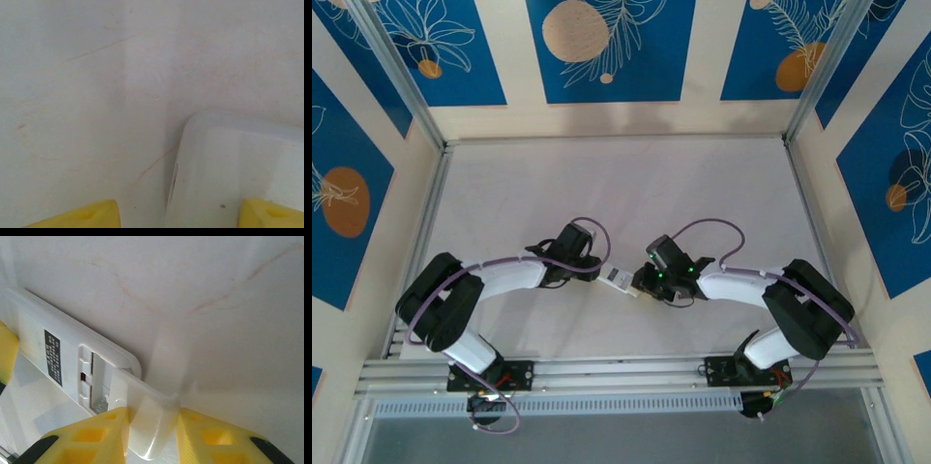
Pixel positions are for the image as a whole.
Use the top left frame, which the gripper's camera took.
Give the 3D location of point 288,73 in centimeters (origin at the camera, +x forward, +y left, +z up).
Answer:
(11.3, -5.4, 1.6)

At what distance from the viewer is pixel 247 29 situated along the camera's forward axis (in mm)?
112

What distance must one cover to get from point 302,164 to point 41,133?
0.291ft

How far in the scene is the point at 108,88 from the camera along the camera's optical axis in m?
0.107

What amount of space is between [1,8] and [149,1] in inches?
2.05

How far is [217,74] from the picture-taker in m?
0.111

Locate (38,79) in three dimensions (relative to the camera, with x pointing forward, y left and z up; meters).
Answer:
(0.106, 0.040, 0.012)

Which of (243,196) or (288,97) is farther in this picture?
(288,97)

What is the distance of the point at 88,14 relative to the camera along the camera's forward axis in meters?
0.108

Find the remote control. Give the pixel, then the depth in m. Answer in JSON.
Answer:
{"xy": [264, 188], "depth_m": 0.092}

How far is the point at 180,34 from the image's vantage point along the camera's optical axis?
11.0 centimetres

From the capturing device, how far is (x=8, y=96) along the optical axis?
105mm

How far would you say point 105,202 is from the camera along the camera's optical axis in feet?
0.295

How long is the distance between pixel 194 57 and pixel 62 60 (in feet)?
0.157

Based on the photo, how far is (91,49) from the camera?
4.23 inches

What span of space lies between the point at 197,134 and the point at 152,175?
0.025 m
